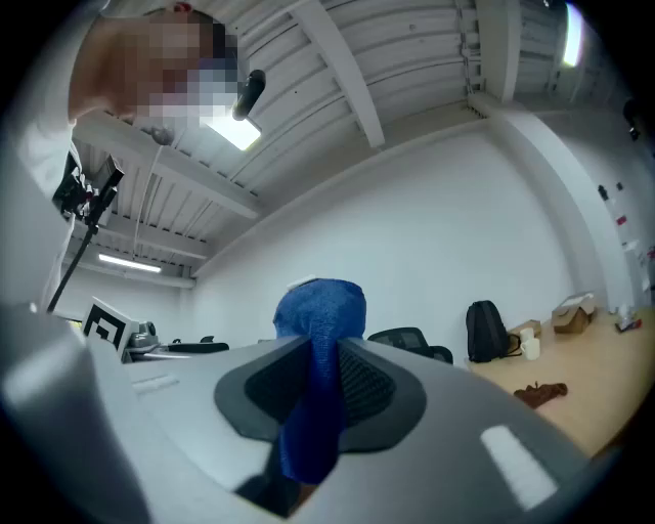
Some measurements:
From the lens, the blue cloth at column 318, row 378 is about 9.6 centimeters away.
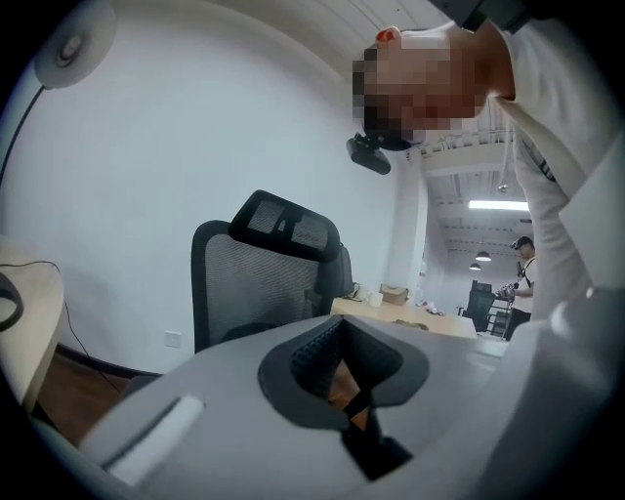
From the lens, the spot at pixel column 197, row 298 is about 28.1 centimeters away.
